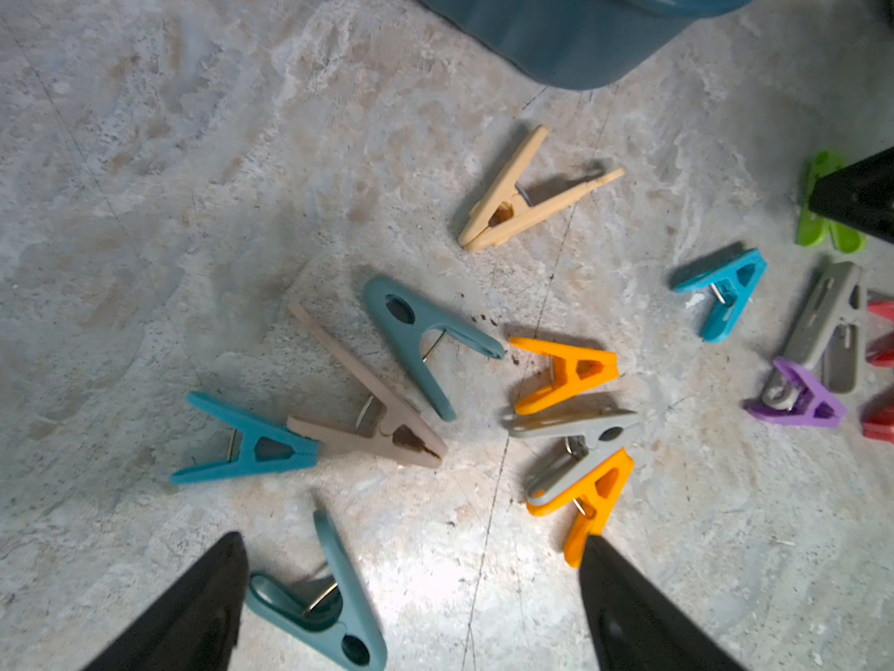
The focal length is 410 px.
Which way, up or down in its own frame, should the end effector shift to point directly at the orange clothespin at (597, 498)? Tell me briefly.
Move down.
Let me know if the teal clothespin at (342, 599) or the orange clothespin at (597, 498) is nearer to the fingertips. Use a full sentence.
Looking at the teal clothespin at (342, 599) and the orange clothespin at (597, 498), the one closer to the robot's fingers is the teal clothespin.
